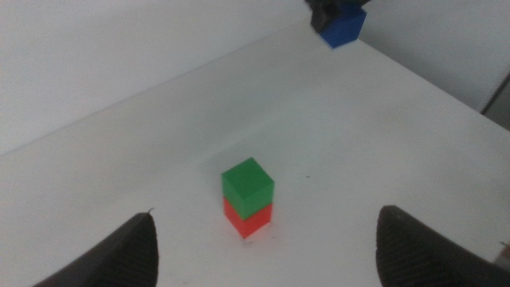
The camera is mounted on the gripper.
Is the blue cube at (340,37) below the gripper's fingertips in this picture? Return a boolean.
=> false
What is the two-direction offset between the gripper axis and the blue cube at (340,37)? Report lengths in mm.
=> right: 118mm, up: 30mm
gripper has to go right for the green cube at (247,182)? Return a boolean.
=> false
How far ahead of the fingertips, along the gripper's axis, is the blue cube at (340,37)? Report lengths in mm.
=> 433mm
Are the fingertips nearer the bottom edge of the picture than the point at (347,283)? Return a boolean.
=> false
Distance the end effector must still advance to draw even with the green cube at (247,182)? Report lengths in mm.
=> 306mm
